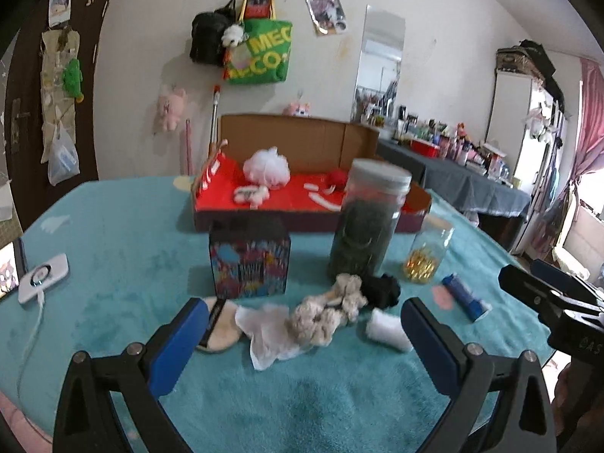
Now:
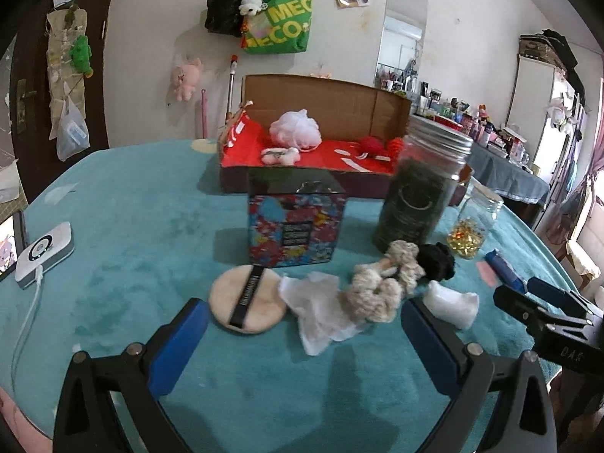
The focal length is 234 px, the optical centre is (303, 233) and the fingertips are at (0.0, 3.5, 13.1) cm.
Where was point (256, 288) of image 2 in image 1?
[218, 316]
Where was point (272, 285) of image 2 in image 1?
[230, 314]
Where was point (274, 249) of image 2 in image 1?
[234, 284]
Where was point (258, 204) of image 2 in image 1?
[216, 249]
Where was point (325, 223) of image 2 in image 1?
[273, 262]
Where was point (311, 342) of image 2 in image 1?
[260, 359]
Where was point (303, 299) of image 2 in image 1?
[254, 325]
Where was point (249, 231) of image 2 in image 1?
[212, 270]
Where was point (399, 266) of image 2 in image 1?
[343, 297]
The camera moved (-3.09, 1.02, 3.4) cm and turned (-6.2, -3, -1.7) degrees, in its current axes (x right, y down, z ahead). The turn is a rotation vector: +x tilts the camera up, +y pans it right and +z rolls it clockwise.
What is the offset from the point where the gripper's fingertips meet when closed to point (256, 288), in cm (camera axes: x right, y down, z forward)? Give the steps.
Same point in image 1: (218, 316)
Lens distortion: too large to triangulate
Estimated depth ≈ 15.0 cm
Right of the camera ≈ -3.1 cm
Down from the camera ≈ 3.7 cm
From the fingertips = (right, down, depth) - fingertips = (-3.1, 3.7, 15.0) - (0.0, 3.5, 13.1) = (-3.1, 0.2, 1.9) cm
If I closed now, would that point be between the fingertips? no
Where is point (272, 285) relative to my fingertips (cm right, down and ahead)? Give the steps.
Same point in image 1: (230, 314)
Lens distortion: too large to triangulate
Estimated depth ≈ 15.4 cm
Right of the camera ≈ -2.1 cm
Down from the camera ≈ 3.6 cm
From the fingertips = (right, down, depth) - fingertips = (-2.1, 3.6, 15.4) - (0.0, 3.5, 13.1) = (-2.1, 0.1, 2.3) cm
If I closed now, would that point be between the fingertips? no
